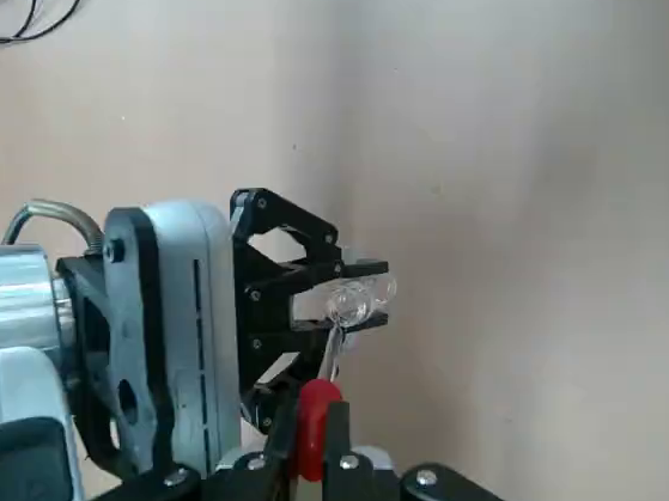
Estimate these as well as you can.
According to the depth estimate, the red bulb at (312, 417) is 14.1 cm from the camera.
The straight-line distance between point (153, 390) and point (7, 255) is 8.8 cm.
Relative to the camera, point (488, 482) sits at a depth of 42.2 cm.
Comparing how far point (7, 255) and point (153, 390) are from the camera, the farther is point (7, 255).
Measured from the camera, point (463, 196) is 40.8 cm away.
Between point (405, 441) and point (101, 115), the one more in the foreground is point (405, 441).
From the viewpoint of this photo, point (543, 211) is 37.2 cm away.
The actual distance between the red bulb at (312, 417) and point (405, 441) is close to 36.5 cm.
